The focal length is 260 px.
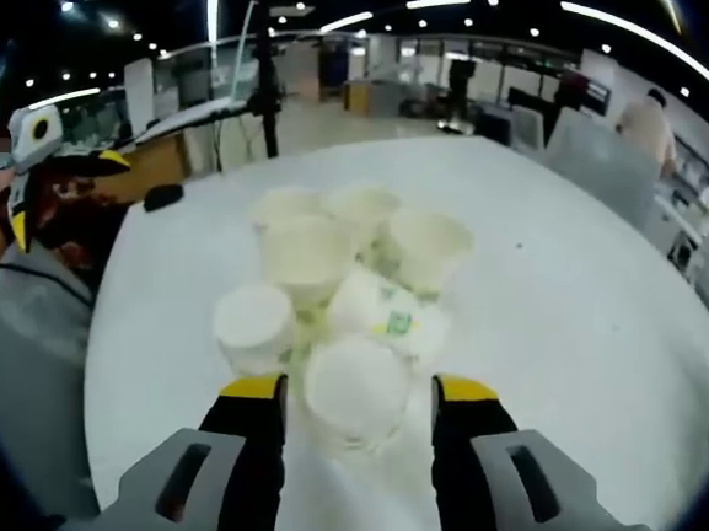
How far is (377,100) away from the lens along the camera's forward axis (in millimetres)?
4375

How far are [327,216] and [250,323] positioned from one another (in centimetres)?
11.6

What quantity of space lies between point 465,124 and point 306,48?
4013mm

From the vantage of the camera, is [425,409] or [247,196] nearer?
[425,409]

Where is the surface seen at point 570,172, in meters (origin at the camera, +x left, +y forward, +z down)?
(-0.752, 0.631, -0.320)

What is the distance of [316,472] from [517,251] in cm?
35.7

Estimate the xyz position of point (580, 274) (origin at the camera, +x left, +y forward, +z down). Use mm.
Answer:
(-343, 286, 15)

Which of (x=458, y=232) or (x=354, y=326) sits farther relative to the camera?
(x=458, y=232)

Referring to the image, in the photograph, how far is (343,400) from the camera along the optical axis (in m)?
0.10

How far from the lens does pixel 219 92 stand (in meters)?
4.34

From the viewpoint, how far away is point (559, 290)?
0.26 m

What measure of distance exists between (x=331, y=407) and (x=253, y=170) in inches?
21.38

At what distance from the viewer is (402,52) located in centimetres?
412.9

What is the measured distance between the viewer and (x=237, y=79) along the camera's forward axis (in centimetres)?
39.9

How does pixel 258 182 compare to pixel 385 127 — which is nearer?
pixel 258 182

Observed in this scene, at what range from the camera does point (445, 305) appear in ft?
0.82

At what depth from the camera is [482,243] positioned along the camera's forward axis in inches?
13.01
